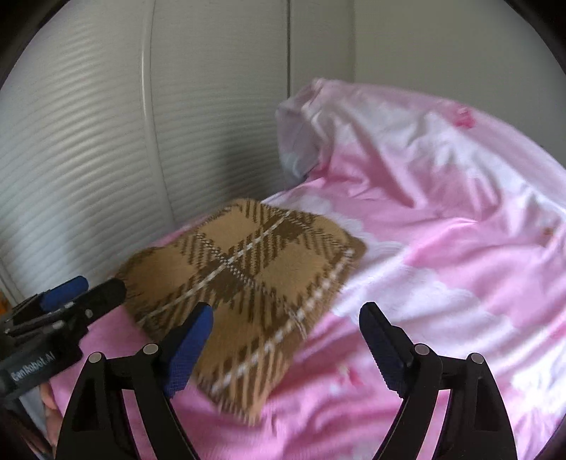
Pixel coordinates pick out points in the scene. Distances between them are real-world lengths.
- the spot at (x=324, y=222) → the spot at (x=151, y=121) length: 84.8 cm
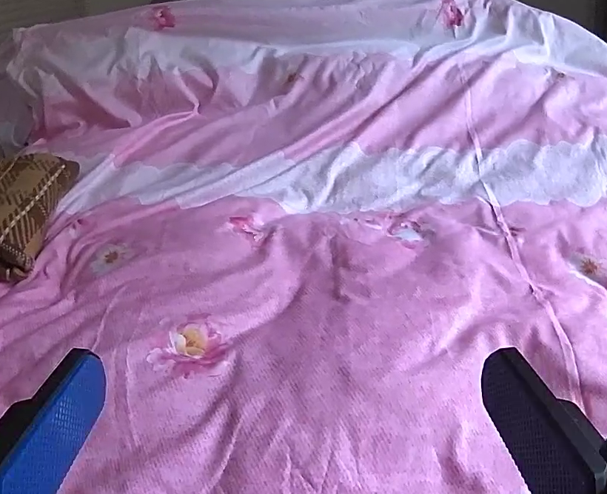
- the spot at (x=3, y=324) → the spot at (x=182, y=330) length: 22.7 cm
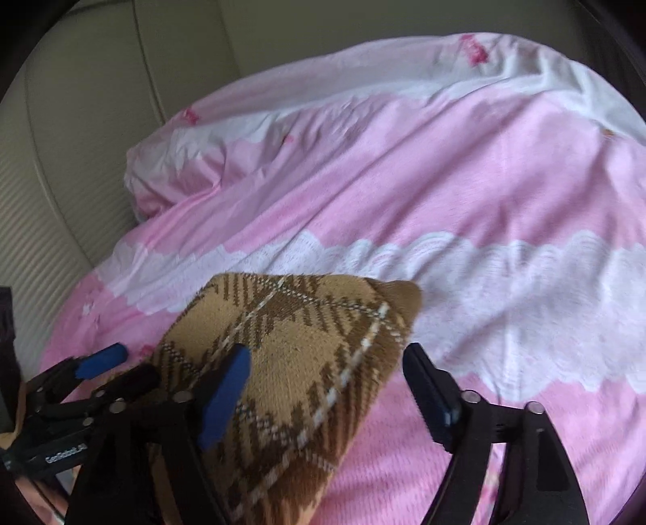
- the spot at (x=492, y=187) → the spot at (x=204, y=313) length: 28.6 cm
